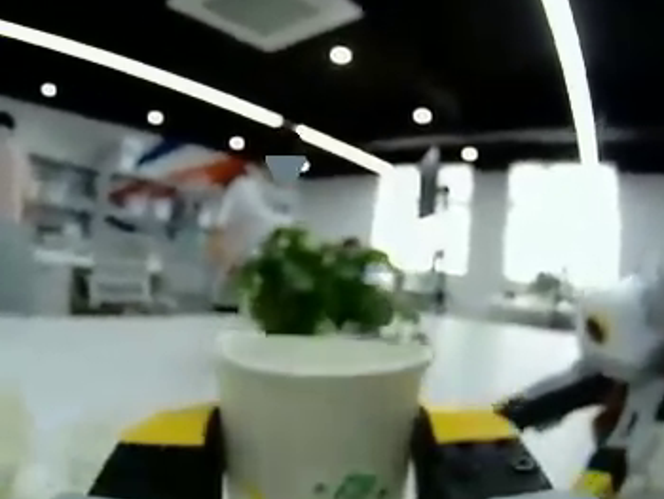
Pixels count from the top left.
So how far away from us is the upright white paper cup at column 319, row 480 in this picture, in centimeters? 8.3 centimeters
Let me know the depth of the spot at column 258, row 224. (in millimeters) 1667 millimeters
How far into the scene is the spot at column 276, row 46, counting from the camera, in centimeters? 265.5 centimeters
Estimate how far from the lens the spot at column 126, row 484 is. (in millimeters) 67 millimeters
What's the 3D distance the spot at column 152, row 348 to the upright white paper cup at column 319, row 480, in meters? 0.882 meters
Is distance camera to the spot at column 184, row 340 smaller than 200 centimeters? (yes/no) Yes
